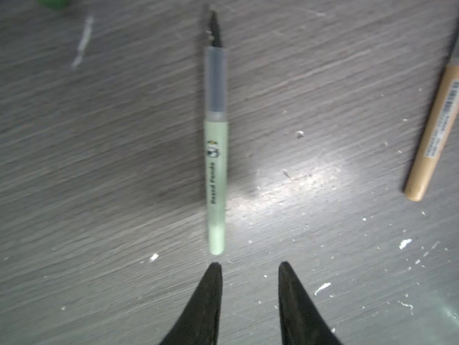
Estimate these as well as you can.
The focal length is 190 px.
**Question:** Suppose the frame were flipped horizontally; would the pale green pen at (215, 52) then be rightward of the tan pen at (457, 73)?
**Answer:** Yes

**Question:** Turn the picture a full 360 degrees. Is the pale green pen at (215, 52) now to the right or left of the tan pen at (457, 73)?
**Answer:** Left

